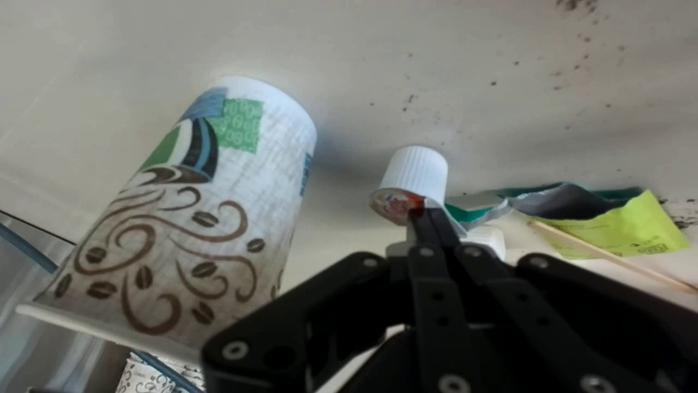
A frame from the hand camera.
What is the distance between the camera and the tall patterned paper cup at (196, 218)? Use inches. approximately 5.4 in
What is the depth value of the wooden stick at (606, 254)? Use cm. approximately 20.3 cm
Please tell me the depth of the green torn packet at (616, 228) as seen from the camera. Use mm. approximately 178 mm
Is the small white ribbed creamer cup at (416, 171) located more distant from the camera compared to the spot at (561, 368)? yes
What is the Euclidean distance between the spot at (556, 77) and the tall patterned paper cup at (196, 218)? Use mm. approximately 131 mm
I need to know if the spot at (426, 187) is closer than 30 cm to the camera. yes
